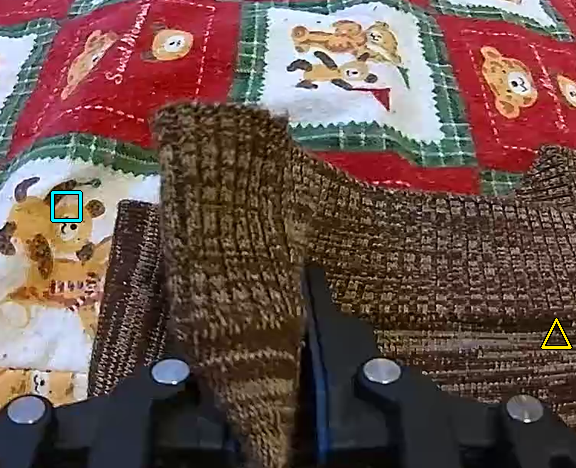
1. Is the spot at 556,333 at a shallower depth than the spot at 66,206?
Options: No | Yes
Yes
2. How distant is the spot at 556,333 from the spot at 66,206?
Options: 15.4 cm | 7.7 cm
15.4 cm
